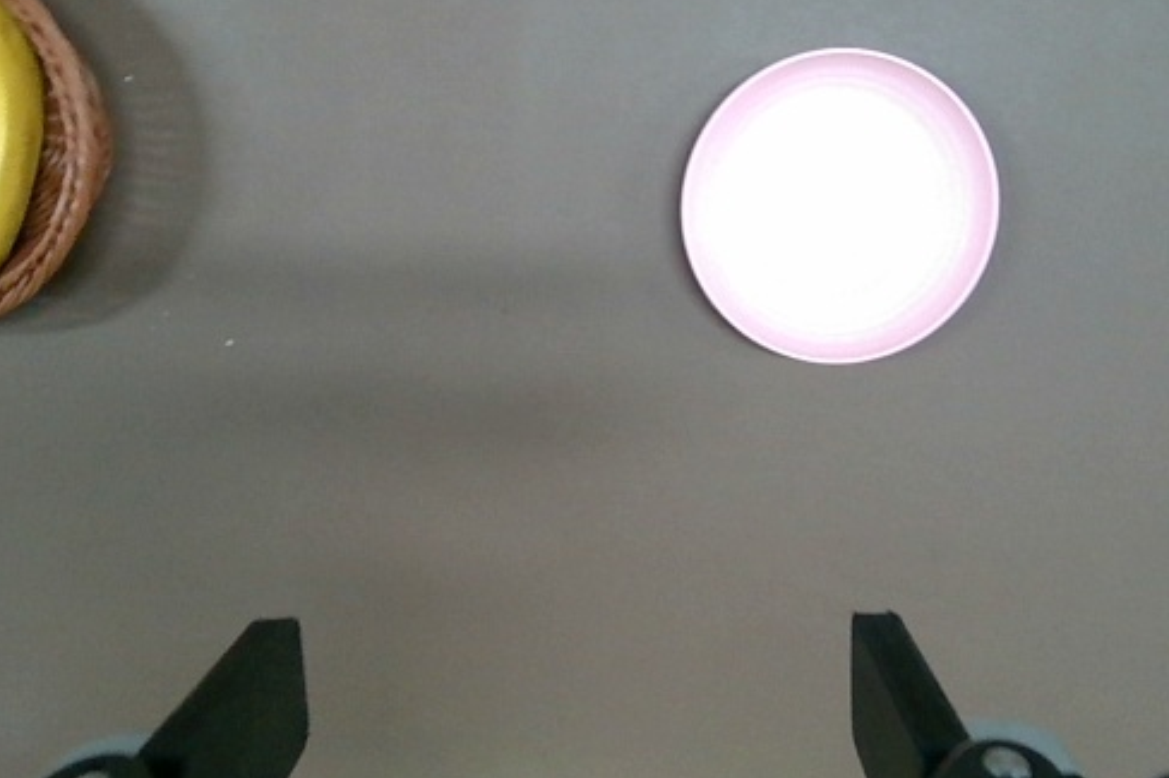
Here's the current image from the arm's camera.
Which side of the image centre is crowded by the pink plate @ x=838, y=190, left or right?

right

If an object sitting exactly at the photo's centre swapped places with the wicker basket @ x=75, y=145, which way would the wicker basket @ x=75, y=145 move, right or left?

right

